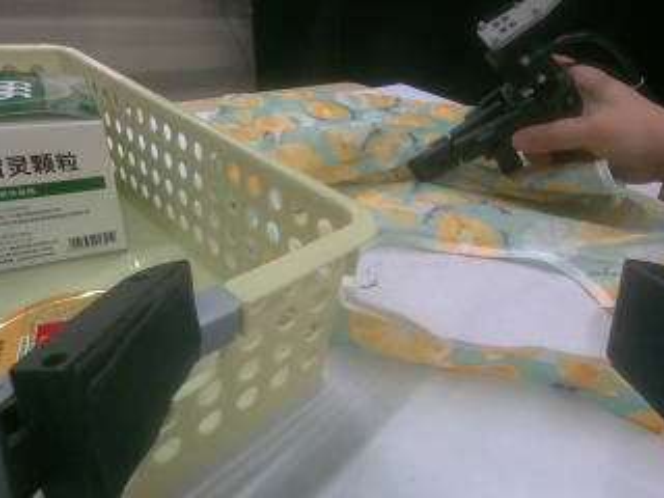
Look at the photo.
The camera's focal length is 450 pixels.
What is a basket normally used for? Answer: It is normally used for holding, storing or carrying items.
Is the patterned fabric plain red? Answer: No, it is light blue-green with an orange and yellow print.
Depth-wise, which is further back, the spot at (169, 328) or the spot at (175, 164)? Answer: the spot at (175, 164)
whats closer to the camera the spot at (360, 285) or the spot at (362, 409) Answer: the spot at (362, 409)
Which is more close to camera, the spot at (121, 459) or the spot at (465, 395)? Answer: the spot at (121, 459)
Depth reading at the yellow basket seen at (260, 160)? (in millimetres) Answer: approx. 193 millimeters
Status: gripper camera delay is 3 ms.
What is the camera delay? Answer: 3 ms
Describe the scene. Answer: A pale yellow plastic basket with round holes sits on a white surface, holding a white and green box and other items. Next to it lies a printed fabric, and a hand holds a black gripper-like device over it. Dark gripper jaws show at the lower left and right edges.
